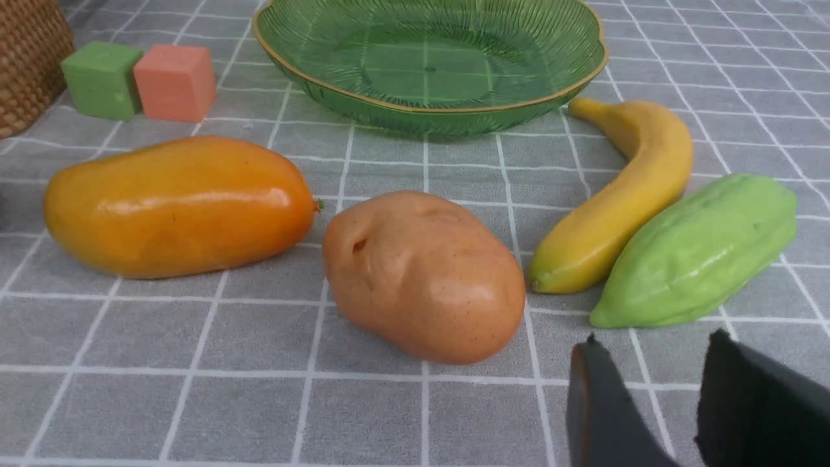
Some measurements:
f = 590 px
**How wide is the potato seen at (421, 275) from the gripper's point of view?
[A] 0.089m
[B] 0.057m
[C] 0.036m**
A

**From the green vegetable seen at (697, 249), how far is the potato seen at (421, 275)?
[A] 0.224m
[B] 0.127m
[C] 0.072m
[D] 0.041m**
B

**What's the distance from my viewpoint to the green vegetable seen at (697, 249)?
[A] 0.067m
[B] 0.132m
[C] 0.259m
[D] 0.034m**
C

